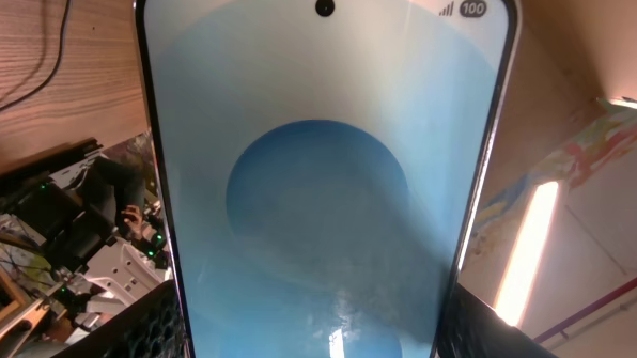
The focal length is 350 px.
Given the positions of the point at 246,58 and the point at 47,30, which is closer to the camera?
the point at 246,58

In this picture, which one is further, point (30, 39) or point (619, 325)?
point (619, 325)

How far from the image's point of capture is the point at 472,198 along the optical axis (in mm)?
77

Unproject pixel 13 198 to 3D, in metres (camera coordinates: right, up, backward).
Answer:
(-0.416, -0.026, -0.460)

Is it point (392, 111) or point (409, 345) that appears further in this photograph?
point (409, 345)

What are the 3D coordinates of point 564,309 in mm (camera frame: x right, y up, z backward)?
(1510, -799, -2133)

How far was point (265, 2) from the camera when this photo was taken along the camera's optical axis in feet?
0.20

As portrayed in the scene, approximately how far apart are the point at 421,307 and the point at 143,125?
0.80m

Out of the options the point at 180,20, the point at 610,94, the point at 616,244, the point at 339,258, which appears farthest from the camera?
the point at 616,244

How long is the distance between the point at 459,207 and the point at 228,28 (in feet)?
0.20

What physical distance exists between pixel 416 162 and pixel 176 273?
0.205ft

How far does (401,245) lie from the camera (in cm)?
8.2

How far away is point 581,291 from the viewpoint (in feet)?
6.99

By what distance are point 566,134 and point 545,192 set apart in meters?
1.44

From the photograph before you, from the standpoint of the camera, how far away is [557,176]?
8.128ft

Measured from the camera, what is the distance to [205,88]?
0.224 feet

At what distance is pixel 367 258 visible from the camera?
0.08 metres

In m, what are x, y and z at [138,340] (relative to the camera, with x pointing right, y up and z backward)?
(-0.039, -0.035, -0.074)

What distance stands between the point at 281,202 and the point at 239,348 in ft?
0.15

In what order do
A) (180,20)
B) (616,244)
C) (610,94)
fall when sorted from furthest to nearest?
(616,244), (610,94), (180,20)

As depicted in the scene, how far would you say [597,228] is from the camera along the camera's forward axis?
2230 mm

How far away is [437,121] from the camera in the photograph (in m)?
0.07
